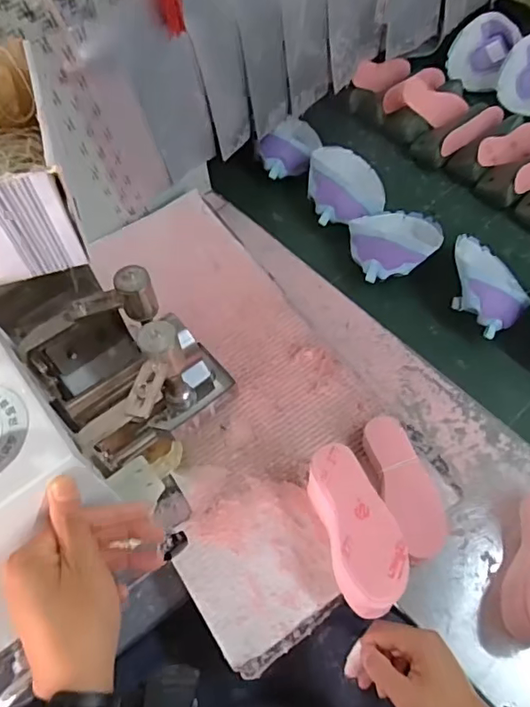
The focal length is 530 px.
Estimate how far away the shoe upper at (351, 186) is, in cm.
82.0
